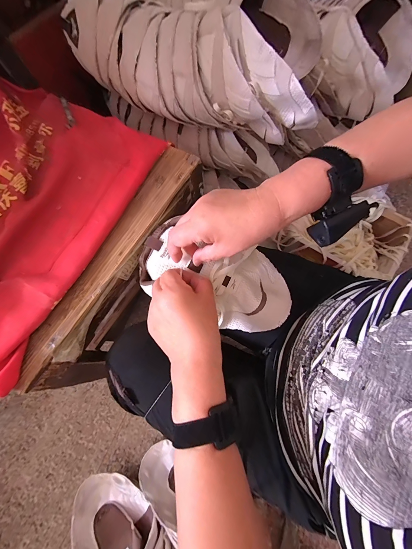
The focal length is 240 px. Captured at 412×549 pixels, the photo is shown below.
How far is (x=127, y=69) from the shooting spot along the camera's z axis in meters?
0.419

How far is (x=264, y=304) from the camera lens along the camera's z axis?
1.091 feet

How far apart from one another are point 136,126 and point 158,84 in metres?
0.171

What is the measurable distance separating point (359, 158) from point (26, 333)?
17.30 inches

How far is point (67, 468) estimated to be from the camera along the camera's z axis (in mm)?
670

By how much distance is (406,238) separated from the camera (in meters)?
0.681

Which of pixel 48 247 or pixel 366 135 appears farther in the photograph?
pixel 48 247

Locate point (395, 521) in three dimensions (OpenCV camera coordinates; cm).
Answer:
(11.4, 14.8, 14.5)

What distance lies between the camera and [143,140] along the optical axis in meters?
0.411

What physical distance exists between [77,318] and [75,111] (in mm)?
384

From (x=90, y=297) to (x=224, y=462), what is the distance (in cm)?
25.7

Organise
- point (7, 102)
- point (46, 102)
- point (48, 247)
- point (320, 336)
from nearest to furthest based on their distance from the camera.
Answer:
point (320, 336), point (48, 247), point (7, 102), point (46, 102)

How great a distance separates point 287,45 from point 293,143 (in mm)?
252

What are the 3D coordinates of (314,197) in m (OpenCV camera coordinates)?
(0.112, -0.080, 0.248)

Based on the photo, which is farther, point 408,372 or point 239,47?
point 239,47

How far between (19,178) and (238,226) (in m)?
0.361

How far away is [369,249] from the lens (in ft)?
2.306

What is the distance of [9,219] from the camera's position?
364mm

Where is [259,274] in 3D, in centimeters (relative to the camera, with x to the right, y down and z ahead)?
(8.0, 0.0, 36.0)

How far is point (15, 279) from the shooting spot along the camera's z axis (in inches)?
13.06

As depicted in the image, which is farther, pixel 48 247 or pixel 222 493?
pixel 48 247

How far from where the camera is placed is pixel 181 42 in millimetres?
386

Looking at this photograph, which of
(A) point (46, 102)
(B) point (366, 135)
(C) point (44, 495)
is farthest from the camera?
(C) point (44, 495)
